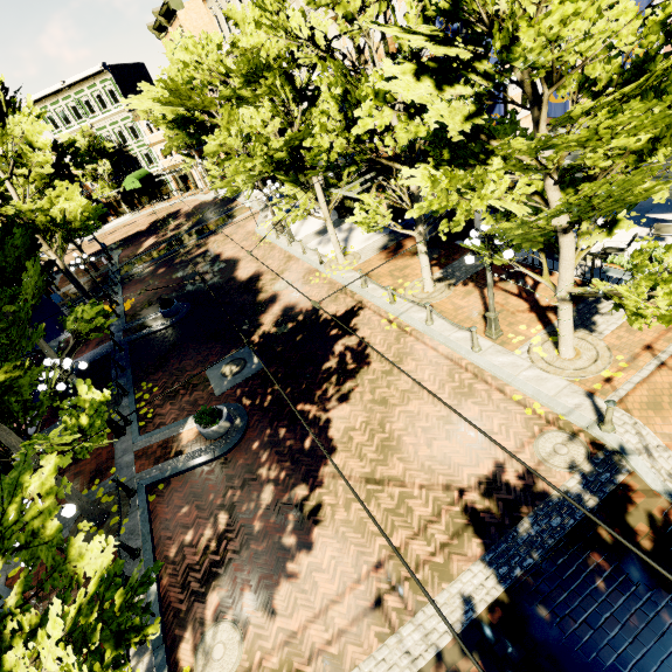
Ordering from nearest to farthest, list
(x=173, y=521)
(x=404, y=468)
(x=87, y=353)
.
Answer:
(x=404, y=468)
(x=173, y=521)
(x=87, y=353)

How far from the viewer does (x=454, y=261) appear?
15348mm

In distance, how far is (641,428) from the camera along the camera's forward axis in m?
8.19

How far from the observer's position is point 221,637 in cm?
752

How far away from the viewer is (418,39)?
19.9 ft

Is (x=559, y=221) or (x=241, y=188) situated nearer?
(x=559, y=221)

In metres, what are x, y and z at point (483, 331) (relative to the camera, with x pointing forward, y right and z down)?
(11.80, 4.55, -0.15)

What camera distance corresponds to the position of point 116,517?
1038 cm

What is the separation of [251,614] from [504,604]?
15.9 ft

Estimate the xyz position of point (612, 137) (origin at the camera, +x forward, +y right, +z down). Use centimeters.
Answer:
(524, 381, -274)

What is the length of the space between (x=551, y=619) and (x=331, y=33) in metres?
19.9

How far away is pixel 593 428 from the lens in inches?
333

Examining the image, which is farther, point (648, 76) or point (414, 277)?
point (414, 277)

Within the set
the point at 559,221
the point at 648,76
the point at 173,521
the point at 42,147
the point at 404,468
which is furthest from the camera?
the point at 42,147

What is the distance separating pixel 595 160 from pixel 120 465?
14.3 metres

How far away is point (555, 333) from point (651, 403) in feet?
9.38

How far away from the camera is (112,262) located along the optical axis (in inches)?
1230

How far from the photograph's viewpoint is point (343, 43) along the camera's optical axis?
15.6 meters

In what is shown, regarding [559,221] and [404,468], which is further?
[404,468]

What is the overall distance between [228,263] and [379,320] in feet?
42.8

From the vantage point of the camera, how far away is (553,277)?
12758 mm

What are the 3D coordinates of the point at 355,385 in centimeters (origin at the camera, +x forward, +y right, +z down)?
(1180, 60, 153)

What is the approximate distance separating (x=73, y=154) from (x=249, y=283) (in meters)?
10.7
